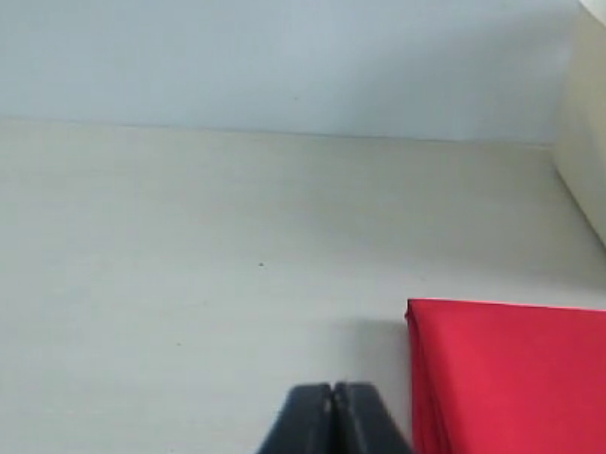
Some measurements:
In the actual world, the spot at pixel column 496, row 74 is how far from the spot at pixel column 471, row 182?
The segment joining the spot at pixel column 496, row 74 and the spot at pixel column 471, row 182 has a length of 113 mm.
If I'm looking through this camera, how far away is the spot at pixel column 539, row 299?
Measured from the camera, the spot at pixel column 539, row 299 is 469 mm away.
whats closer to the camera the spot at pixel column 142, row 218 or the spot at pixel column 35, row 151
Looking at the spot at pixel column 142, row 218 and the spot at pixel column 35, row 151, what sits nearer the lens is the spot at pixel column 142, row 218.
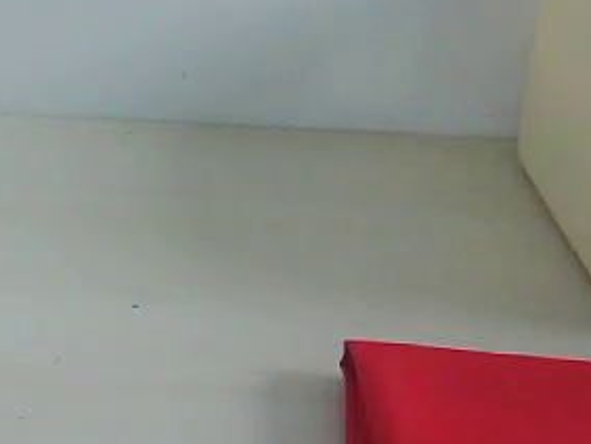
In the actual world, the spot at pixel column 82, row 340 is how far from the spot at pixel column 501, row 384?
The segment joining the spot at pixel column 82, row 340 and the spot at pixel column 501, row 384 has a length of 185 mm.
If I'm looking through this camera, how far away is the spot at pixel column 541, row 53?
Measured from the camera, the spot at pixel column 541, row 53 is 641 mm away.
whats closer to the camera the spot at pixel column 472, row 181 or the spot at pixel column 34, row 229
Looking at the spot at pixel column 472, row 181 and the spot at pixel column 34, row 229, what sits nearer the lens is the spot at pixel column 34, row 229.
